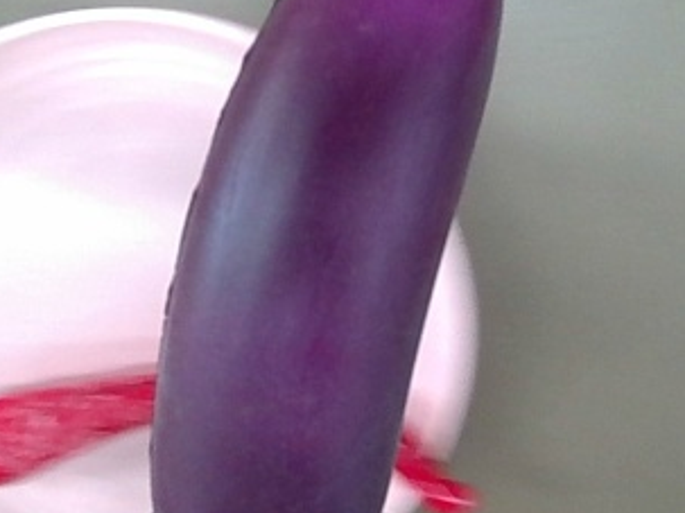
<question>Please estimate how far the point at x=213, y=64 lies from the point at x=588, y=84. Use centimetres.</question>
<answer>Around 12 centimetres.</answer>
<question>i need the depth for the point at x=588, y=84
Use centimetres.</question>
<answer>Around 28 centimetres.</answer>
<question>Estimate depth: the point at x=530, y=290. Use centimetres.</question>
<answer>Around 30 centimetres.</answer>
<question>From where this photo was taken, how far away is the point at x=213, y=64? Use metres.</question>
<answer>Around 0.26 metres.</answer>
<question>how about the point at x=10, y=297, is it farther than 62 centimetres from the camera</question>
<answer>No.</answer>
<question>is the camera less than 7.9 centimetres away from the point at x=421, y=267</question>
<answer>No.</answer>
